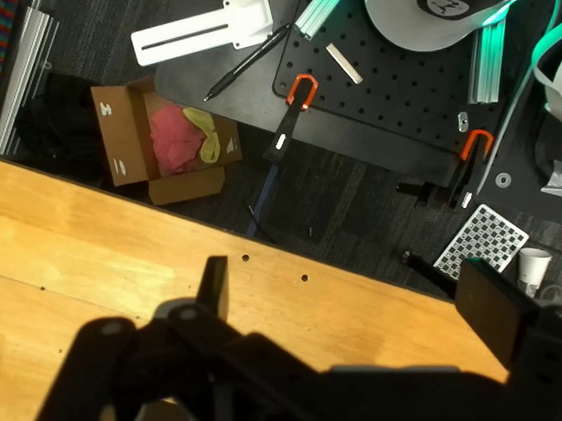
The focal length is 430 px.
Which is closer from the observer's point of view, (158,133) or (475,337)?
(475,337)

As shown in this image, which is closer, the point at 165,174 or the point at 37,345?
the point at 37,345

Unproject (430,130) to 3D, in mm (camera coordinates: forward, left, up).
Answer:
(543, -185, 100)

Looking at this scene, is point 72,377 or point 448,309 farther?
point 448,309

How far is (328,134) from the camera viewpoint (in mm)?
549

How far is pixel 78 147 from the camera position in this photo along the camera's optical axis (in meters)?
1.289

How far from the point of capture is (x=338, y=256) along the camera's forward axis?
4.877 feet

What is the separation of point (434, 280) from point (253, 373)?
126.6cm

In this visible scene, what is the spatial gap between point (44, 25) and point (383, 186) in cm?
118.5

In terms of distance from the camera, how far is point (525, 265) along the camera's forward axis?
4.793 ft

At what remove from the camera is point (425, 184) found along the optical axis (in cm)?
59.9

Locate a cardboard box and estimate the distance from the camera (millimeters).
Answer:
(122,134), 1205 millimeters

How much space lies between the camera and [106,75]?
1382mm

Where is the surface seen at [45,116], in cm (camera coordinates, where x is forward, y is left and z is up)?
(128.8, 72.1, 28.9)

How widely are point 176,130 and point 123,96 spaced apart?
0.575ft

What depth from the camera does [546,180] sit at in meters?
0.566

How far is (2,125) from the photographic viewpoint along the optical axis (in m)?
1.281

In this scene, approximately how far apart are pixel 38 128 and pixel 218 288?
4.622ft
